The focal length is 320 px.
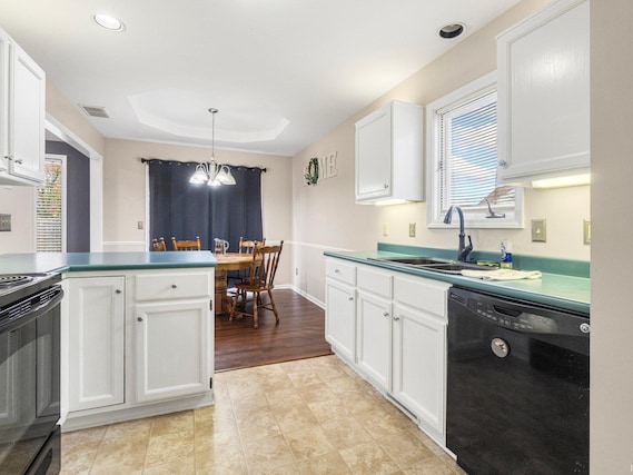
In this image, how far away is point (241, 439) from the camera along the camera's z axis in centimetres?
171

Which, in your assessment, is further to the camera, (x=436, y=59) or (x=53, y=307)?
(x=436, y=59)

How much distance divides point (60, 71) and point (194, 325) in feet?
8.14

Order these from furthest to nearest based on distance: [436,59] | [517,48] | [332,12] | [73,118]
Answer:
[73,118] > [436,59] > [332,12] > [517,48]

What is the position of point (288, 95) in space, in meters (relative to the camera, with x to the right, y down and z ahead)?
(-0.28, -1.41, 3.20)

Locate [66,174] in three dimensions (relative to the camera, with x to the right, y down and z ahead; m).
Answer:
(-3.64, -0.92, 4.52)

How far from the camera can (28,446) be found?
3.69 feet

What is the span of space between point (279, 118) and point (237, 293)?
2353 mm

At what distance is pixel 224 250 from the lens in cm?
425

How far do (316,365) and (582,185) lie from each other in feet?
6.85

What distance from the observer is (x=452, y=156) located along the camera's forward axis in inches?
97.9

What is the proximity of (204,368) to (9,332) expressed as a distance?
43.1 inches

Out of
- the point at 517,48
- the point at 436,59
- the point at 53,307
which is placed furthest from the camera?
the point at 436,59

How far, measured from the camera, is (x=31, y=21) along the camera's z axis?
2.00 metres

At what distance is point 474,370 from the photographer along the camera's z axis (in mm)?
1437

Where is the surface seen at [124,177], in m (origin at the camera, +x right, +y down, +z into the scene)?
(-2.84, -0.88, 4.64)

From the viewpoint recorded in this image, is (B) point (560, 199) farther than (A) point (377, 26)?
No

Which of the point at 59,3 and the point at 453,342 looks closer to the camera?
the point at 453,342

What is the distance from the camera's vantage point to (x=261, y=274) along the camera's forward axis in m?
3.94

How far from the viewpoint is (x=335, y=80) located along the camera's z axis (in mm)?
2890

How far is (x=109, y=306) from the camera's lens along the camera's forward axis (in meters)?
1.73

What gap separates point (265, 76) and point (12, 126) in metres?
1.82

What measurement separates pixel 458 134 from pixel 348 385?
2.00 meters
